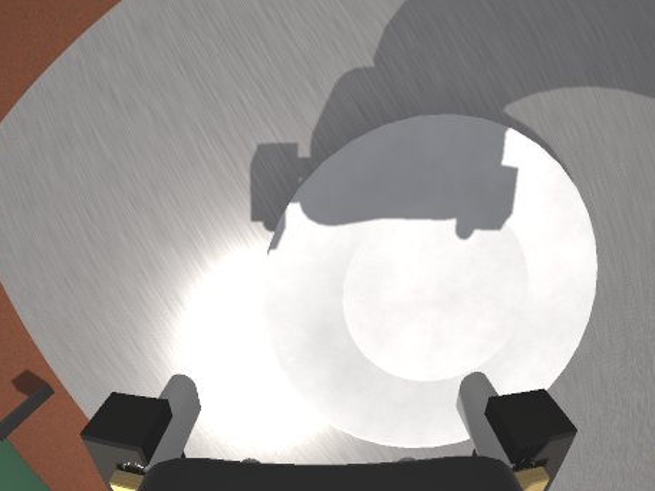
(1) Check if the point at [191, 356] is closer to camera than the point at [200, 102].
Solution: no
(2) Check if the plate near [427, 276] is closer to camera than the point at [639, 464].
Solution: yes
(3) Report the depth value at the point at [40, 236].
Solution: approx. 213 mm
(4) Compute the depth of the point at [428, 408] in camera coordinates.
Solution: approx. 220 mm
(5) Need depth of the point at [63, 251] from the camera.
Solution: approx. 215 mm
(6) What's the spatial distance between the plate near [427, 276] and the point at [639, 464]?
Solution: approx. 376 mm
